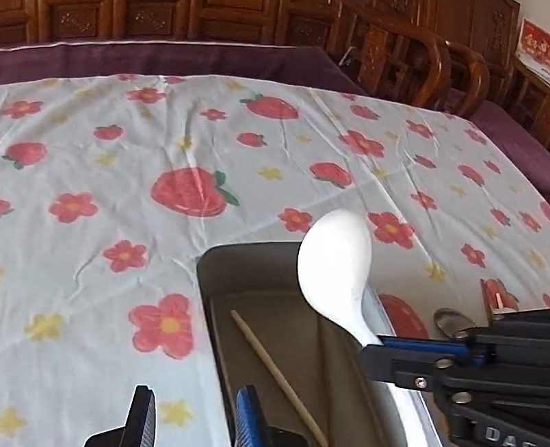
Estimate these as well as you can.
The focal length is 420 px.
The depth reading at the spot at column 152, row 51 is 39.4 in.
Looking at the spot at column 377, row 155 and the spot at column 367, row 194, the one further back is the spot at column 377, row 155.
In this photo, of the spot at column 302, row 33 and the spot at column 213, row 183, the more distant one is the spot at column 302, row 33.
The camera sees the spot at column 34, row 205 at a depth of 13.4 in.
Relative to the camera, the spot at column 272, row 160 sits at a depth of 18.9 in.
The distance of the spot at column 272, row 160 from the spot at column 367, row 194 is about 4.5 in.
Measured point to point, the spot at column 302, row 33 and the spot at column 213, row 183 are 39.4 in apart.
